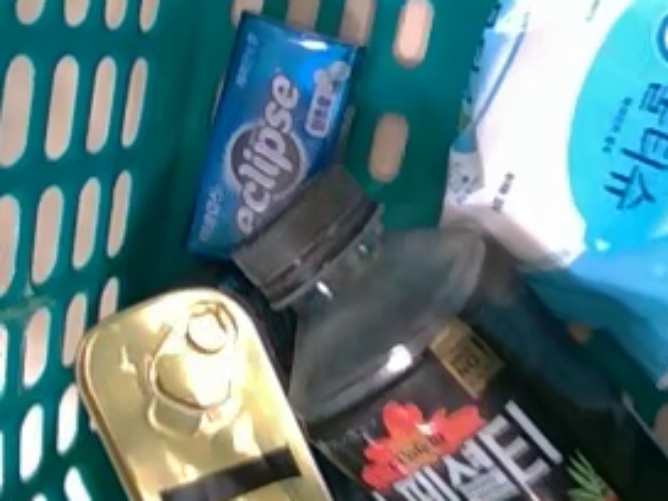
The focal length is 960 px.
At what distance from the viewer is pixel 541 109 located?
258mm

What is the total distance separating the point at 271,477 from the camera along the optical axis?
283 millimetres

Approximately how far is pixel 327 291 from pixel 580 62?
9.2 cm

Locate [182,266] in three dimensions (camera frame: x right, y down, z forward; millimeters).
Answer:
(-47, 4, 308)

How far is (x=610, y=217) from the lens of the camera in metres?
0.26

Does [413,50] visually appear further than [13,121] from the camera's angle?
Yes

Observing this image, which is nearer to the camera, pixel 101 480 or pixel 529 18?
pixel 529 18

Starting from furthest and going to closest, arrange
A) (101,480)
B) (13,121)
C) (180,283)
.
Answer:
(101,480), (180,283), (13,121)

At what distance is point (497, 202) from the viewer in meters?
0.27

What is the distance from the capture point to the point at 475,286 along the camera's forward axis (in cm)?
25.2

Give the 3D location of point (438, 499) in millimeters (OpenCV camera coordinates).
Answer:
(27, 63, 253)

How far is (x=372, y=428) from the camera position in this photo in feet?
0.82

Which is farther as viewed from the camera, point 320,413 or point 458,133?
point 458,133

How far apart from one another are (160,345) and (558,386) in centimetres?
11.0

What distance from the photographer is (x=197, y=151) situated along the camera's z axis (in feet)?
1.02

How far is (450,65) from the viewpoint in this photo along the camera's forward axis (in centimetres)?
29.4

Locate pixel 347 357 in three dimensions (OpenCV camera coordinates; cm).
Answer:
(0.4, 2.7, 25.0)

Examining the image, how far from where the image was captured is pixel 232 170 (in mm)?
289

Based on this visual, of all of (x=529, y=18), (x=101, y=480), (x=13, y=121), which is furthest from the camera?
(x=101, y=480)

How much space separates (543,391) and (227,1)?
15.3cm

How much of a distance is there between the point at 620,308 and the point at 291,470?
10.5 cm

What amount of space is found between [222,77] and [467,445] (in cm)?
13.9

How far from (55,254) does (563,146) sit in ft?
0.46
